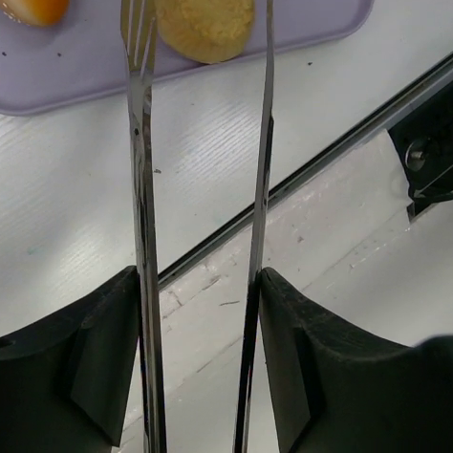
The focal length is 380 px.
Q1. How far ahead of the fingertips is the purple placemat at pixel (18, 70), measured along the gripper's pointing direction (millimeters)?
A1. 145 mm

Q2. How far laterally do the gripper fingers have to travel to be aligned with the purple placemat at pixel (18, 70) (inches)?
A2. left by 4.7 in

